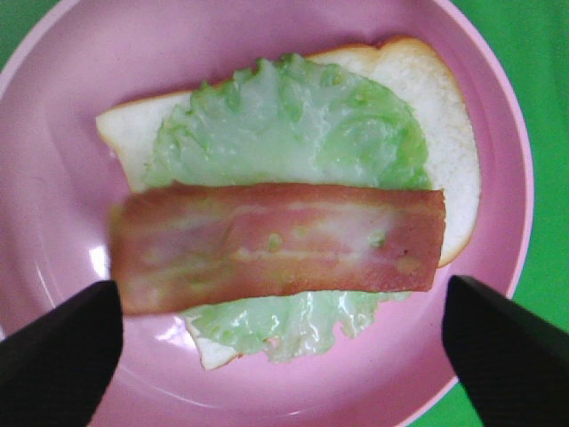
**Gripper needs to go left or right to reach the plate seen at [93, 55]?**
left

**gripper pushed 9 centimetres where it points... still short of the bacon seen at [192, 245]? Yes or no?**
No.

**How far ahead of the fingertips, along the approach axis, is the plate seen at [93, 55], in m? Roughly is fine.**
0.06

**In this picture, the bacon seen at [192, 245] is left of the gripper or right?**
left

